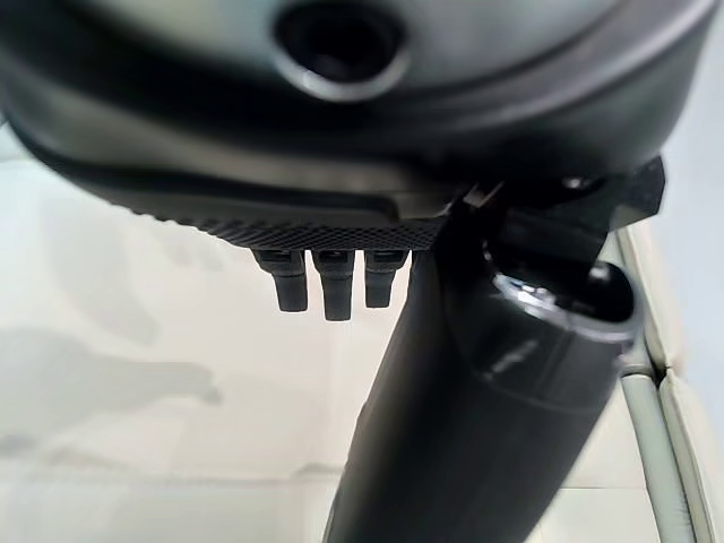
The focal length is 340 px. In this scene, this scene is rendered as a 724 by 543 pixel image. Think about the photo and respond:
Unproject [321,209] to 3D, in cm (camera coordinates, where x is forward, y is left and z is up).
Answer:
(6.4, 1.1, 1.4)

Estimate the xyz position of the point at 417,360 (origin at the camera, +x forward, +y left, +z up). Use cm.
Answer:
(6.9, -0.8, -1.5)

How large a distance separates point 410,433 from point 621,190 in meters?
0.061

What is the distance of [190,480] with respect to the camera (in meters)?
0.269

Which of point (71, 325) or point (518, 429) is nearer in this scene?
point (518, 429)

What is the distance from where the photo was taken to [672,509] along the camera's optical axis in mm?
504

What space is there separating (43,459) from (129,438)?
0.150 feet

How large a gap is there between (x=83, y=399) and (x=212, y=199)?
24.9 cm

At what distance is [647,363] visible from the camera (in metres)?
0.583

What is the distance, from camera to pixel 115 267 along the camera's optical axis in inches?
9.72

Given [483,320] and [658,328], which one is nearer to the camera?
[483,320]

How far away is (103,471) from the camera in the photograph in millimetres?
228

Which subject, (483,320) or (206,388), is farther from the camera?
(206,388)

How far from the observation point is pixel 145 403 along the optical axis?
25.1cm

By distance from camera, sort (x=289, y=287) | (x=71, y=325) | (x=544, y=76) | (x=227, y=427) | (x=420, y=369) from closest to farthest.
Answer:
(x=544, y=76) < (x=420, y=369) < (x=289, y=287) < (x=71, y=325) < (x=227, y=427)

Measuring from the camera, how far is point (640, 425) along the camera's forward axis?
1.784 feet

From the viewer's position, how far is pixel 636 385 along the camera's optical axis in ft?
1.850

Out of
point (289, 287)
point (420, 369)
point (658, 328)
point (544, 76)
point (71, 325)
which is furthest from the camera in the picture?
point (658, 328)

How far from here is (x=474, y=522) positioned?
0.071 m

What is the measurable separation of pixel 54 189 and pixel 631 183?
12.86 inches

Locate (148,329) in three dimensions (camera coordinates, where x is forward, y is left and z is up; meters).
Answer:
(0.257, 0.172, -0.033)

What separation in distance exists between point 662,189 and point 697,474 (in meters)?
0.671

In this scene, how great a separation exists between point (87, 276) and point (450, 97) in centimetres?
28.2
